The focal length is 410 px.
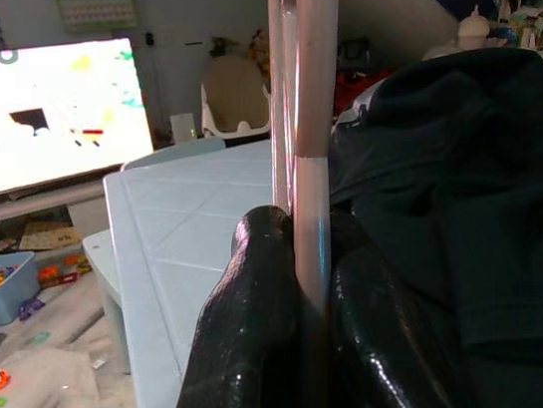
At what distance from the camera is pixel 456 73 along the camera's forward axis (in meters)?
0.27

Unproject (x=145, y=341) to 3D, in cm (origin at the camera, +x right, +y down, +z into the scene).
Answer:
(-8.6, 9.5, 27.6)

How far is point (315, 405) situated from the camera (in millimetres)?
64

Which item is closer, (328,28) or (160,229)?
(328,28)

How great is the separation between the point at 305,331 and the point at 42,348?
151.9 cm

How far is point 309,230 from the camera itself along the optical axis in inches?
2.79

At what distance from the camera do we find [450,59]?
0.921 feet

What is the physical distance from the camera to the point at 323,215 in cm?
7.2

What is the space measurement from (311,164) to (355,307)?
0.087 feet

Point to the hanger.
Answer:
[313,110]

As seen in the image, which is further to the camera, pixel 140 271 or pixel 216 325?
pixel 140 271

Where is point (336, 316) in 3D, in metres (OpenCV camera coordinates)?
(0.010, 0.018, 0.063)

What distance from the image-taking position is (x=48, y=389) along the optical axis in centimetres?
114.7

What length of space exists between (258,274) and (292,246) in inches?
0.47

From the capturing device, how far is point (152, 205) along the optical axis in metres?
0.53

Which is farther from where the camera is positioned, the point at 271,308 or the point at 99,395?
the point at 99,395

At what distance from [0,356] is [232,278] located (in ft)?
5.18

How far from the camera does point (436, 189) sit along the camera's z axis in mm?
247
